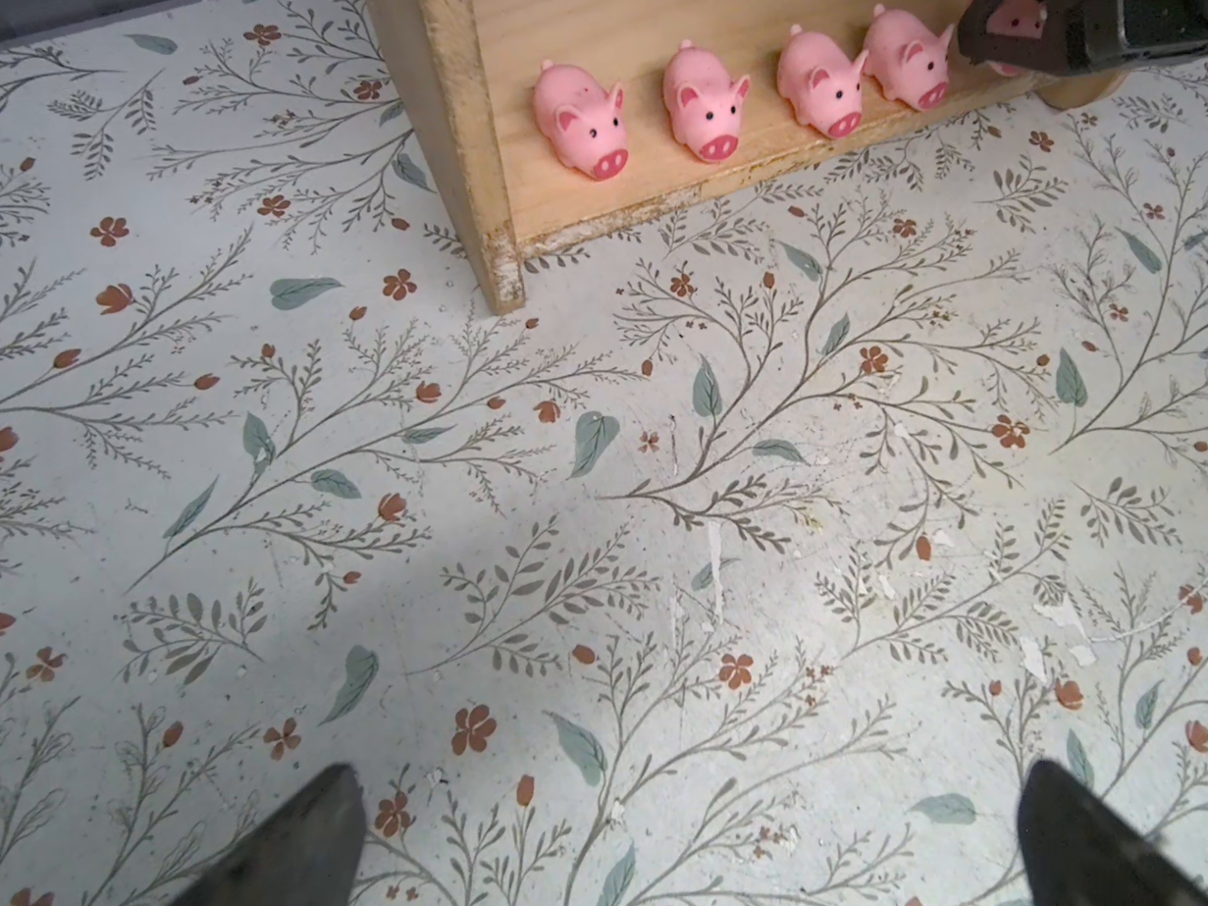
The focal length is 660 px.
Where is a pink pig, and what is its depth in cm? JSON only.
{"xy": [581, 114], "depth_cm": 26.6}
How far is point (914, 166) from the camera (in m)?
0.406
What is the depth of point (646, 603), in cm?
28.1
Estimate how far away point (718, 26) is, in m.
0.339
